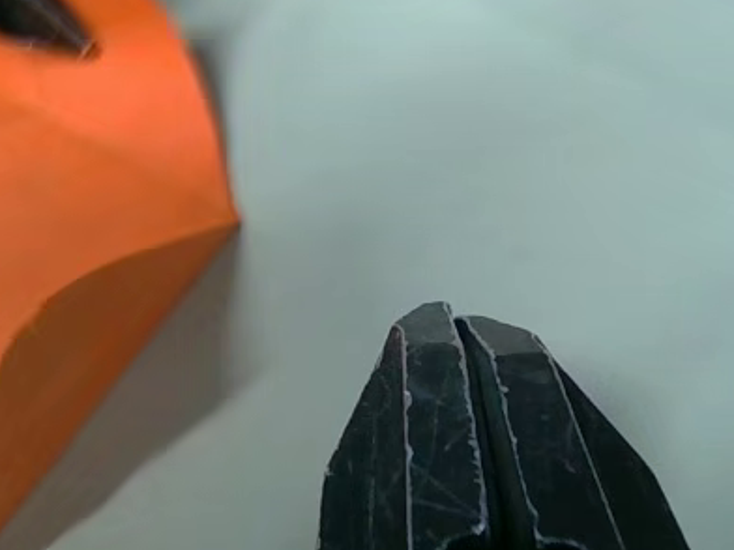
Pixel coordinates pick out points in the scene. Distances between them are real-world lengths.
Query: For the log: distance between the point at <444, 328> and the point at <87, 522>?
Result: Approximately 7cm
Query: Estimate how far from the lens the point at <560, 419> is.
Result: Approximately 7cm
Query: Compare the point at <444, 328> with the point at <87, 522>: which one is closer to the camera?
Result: The point at <444, 328>
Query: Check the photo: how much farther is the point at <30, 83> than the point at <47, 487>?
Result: Approximately 5cm
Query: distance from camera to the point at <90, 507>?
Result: Approximately 12cm
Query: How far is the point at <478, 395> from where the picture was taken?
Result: Approximately 7cm
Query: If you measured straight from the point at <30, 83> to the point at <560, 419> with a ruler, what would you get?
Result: Approximately 15cm
